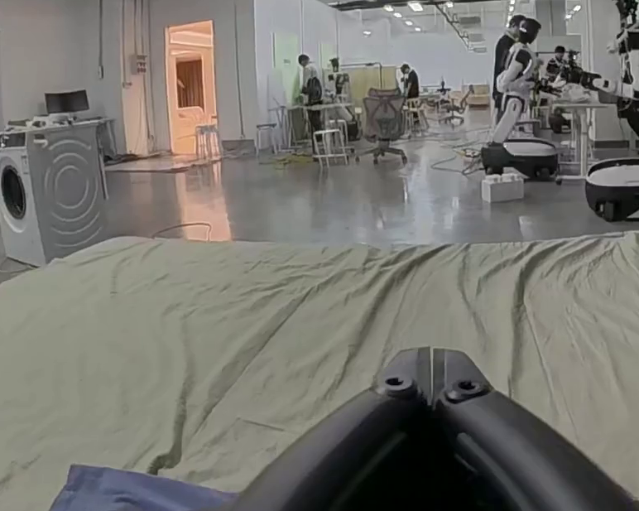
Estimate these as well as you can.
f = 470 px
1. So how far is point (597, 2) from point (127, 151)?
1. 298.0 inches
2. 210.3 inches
1
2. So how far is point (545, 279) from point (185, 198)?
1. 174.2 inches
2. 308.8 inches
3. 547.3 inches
1
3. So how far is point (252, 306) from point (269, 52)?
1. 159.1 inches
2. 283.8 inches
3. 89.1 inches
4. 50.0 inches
2
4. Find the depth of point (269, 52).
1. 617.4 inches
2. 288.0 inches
2
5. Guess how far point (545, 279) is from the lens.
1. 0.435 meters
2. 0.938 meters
2
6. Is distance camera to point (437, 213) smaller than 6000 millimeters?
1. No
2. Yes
2
